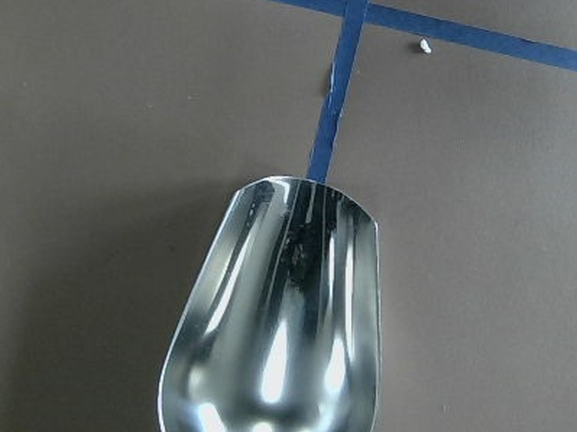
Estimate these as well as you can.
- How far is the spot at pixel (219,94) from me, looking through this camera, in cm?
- around 33.5 cm
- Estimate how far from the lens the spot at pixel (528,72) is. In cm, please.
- around 33.6 cm
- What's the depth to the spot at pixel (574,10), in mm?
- around 334 mm
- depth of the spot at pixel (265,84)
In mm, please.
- around 335 mm
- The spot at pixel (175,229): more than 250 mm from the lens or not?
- yes
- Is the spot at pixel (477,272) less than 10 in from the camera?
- no
